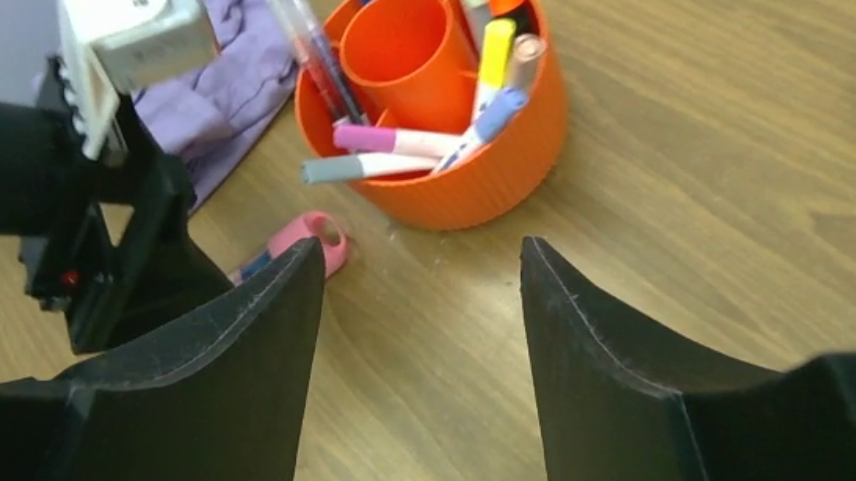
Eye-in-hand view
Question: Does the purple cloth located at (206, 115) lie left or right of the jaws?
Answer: left

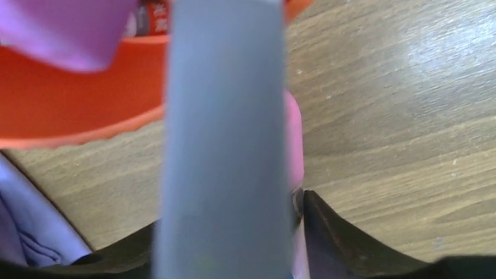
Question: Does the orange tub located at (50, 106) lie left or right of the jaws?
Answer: left

